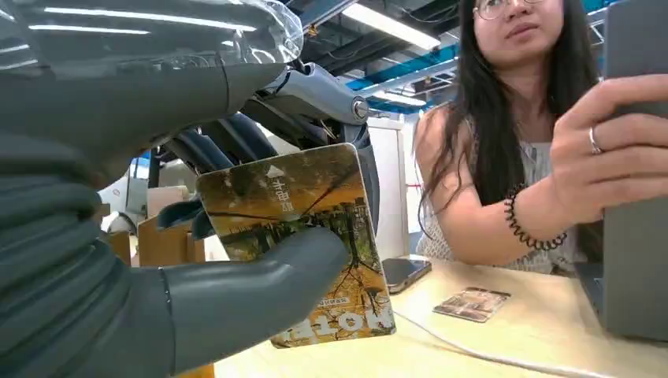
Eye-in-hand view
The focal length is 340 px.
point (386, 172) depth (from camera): 635 millimeters.
